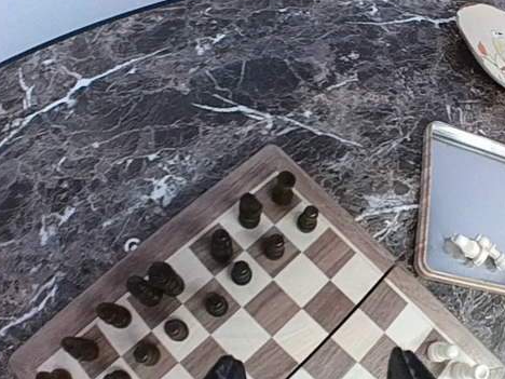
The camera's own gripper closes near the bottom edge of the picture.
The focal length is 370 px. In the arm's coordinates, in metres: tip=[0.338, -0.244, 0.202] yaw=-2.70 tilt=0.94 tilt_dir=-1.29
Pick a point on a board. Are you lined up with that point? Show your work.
Board: at (298, 308)
Going straight down, the gripper lands at: (267, 365)
Gap right in the image ≈ 0.021 m
Gap up in the image ≈ 0.043 m
Image right, in the arm's axes = (cos(yaw), sin(yaw)) = (cos(-2.70), sin(-2.70)) = (-0.904, -0.427)
Image up, in the arm's axes = (-sin(yaw), cos(yaw)) = (0.427, -0.904)
Move = gap right · image right + gap up · image up = 0.021 · (-0.904, -0.427) + 0.043 · (0.427, -0.904) = (-0.001, -0.048) m
Target = tip + move = (0.338, -0.244) + (-0.001, -0.048) = (0.337, -0.292) m
Distance to move = √((-0.001)² + (-0.048)²) = 0.048 m
Lined up (within 0.02 m)? 0.048 ≥ 0.02, so no
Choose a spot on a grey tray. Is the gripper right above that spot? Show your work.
Grey tray: at (473, 173)
Going straight down, the gripper lands at: (267, 365)
Gap right in the image ≈ 0.215 m
Gap up in the image ≈ 0.184 m
Image right, in the arm's axes = (cos(yaw), sin(yaw)) = (cos(-2.70), sin(-2.70)) = (-0.904, -0.427)
Image up, in the arm's axes = (-sin(yaw), cos(yaw)) = (0.427, -0.904)
Move = gap right · image right + gap up · image up = 0.215 · (-0.904, -0.427) + 0.184 · (0.427, -0.904) = (-0.116, -0.258) m
Target = tip + move = (0.338, -0.244) + (-0.116, -0.258) = (0.222, -0.502) m
Distance to move = √((-0.116)² + (-0.258)²) = 0.283 m
Lined up (within 0.02 m)? 0.283 ≥ 0.02, so no
